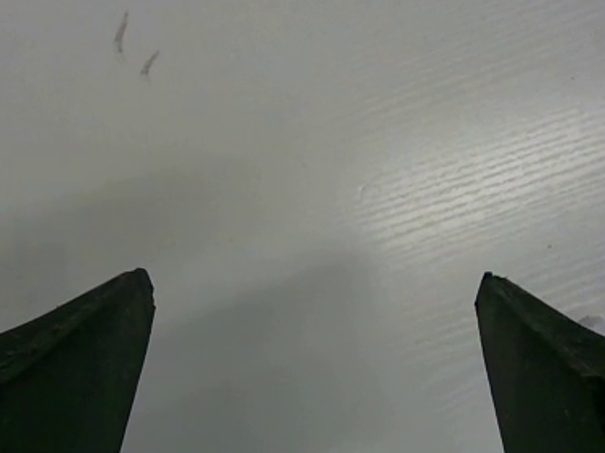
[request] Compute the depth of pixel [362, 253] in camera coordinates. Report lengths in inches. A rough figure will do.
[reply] 10 in.
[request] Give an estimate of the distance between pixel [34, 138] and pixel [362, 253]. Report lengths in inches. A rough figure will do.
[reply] 6 in.
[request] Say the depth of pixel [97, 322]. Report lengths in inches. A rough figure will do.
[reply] 5 in.
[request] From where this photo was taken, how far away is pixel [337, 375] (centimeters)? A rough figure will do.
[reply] 26 cm.
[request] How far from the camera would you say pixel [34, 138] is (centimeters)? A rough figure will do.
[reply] 26 cm.
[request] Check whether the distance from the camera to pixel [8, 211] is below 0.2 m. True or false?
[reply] False.
